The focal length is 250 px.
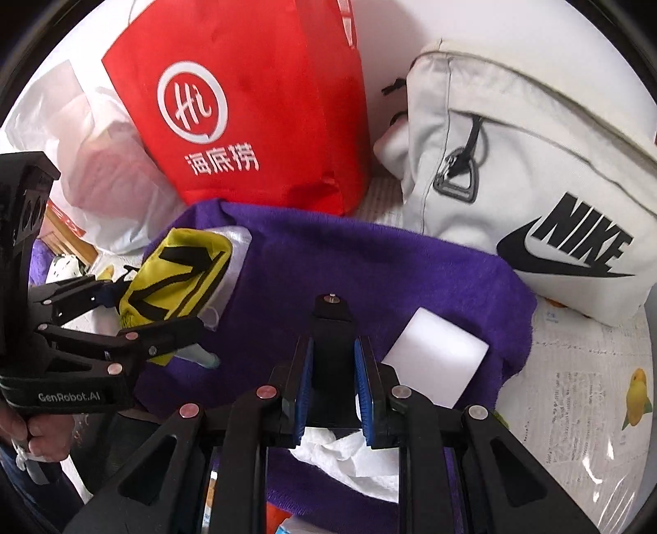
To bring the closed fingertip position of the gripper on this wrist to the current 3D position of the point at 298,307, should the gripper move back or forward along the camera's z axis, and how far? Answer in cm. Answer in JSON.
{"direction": "forward", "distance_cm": 7.6}

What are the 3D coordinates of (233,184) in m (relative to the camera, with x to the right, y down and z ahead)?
(-0.101, -0.095, 0.228)

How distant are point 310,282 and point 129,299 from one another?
0.499 feet

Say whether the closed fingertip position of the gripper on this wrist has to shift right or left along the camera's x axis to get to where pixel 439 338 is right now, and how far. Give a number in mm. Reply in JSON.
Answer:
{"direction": "right", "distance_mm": 59}

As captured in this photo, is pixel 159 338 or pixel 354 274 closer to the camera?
pixel 159 338

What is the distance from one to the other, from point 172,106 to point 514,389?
36.7 centimetres

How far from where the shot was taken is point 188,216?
0.260 meters

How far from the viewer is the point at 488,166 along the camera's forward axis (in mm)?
136

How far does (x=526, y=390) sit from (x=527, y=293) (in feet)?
0.244

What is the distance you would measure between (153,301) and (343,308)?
0.132 m

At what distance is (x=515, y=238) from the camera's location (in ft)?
0.474

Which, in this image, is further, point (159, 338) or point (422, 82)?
point (422, 82)

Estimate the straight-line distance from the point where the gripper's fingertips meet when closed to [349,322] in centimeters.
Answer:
1.6

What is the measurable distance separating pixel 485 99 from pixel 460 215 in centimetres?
9.1

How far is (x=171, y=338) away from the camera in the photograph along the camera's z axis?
0.370ft

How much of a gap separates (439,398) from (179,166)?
1.044 feet

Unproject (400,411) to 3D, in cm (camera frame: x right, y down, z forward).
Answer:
(2.1, 4.2, 7.0)

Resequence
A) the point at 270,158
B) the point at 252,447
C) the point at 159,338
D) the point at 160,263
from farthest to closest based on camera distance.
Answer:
the point at 270,158 > the point at 160,263 > the point at 159,338 > the point at 252,447

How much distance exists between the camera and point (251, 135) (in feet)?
0.557

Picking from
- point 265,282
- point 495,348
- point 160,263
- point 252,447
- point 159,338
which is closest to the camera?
point 252,447

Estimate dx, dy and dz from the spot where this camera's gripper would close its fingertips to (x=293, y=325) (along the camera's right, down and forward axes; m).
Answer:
(-0.033, 0.000, 0.068)

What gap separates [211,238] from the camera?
0.544 feet

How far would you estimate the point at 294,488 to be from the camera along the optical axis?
0.121 metres

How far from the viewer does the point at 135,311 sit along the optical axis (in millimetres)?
125

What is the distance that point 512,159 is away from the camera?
0.122 m

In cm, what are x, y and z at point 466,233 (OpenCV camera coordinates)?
(10.0, -3.4, 17.1)

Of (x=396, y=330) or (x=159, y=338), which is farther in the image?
(x=396, y=330)
